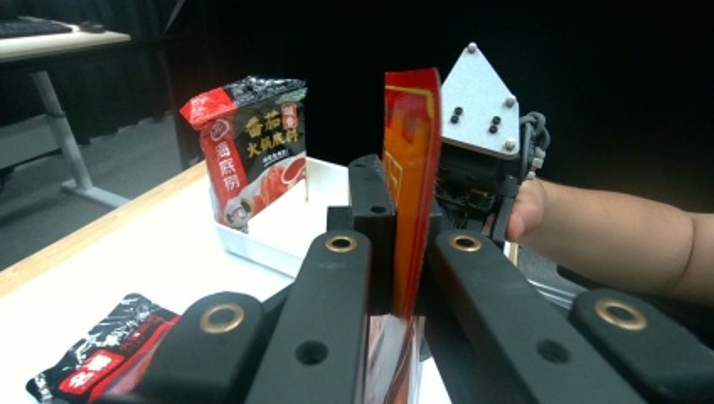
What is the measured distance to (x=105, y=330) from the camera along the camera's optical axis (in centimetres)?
35.6

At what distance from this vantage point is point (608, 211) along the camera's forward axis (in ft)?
1.15

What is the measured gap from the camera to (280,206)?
0.50m

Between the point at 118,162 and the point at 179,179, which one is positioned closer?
the point at 179,179

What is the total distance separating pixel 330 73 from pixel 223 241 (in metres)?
0.75

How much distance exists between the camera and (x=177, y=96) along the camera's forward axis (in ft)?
4.81

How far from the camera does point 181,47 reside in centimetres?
137.8

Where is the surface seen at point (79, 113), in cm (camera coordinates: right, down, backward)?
(-161.0, -51.8, -210.6)

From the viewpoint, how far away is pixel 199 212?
0.55 m

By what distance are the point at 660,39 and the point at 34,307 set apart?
1.01 m

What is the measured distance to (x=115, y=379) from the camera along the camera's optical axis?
0.32 m

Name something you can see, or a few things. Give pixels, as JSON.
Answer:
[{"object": "bag", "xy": [413, 169]}]

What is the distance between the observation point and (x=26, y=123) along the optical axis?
4.901 feet

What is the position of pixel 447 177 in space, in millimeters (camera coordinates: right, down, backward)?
(59, -16, -240)

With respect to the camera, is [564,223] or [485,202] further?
[564,223]

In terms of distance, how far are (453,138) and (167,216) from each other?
1.580 feet

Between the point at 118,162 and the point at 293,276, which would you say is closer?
the point at 293,276

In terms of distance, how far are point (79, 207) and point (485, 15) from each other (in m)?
1.84
